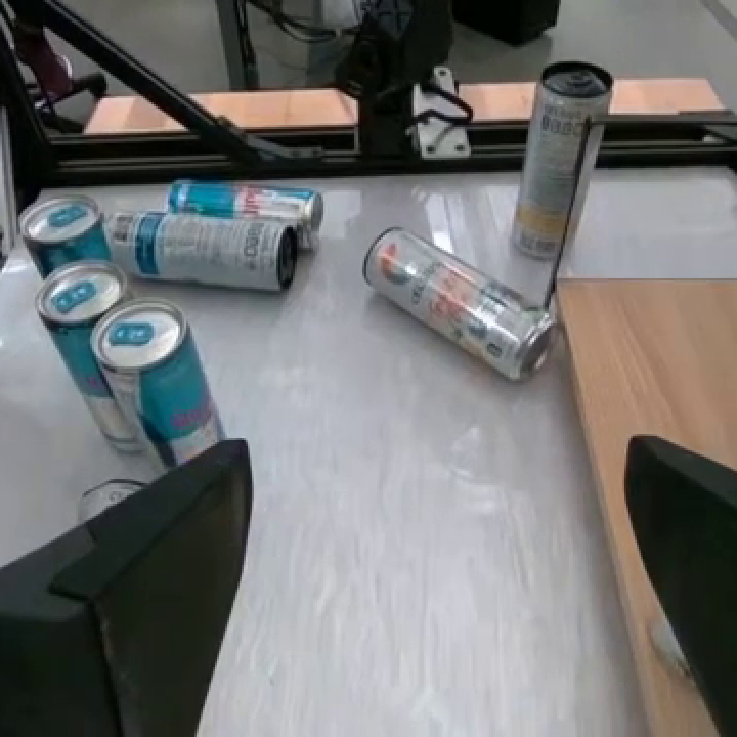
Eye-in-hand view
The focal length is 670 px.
does the blue-tab can located at (84, 287) fall within 0.7 m of gripper tips
=> Yes.
Report the distance the slim blue canned beverage located at (144, 347) lies ahead of the fingertips along the gripper's heading.
=> 0.243 m.
how far sideways is the slim blue canned beverage located at (144, 347) from the tool tip
=> Left: 0.136 m.
